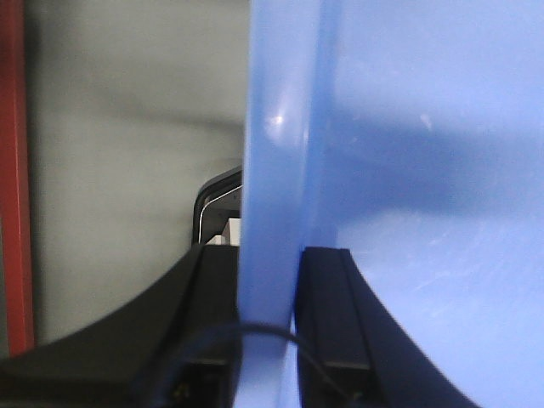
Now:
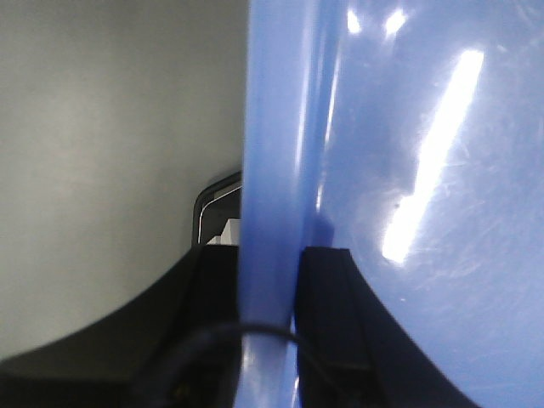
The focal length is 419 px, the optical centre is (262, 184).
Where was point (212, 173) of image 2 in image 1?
[212, 173]
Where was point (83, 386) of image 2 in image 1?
on the gripper
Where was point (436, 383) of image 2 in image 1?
on the gripper
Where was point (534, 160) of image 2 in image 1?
out of view
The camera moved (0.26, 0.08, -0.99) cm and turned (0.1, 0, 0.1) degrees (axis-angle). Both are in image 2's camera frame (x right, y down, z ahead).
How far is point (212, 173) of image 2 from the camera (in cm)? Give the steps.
Match in image 1: (212, 173)
Lens distortion: small
Without the rotation = (212, 173) rotated by (-0.1, 0, -0.1) degrees = (212, 174)
Parallax in y = 174 - 173 = 1 px, too small to triangulate
Estimated depth ≈ 102.9 cm
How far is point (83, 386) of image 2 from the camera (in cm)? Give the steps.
Match in image 1: it moves with the camera, so can't triangulate
Estimated depth ≈ 5.5 cm
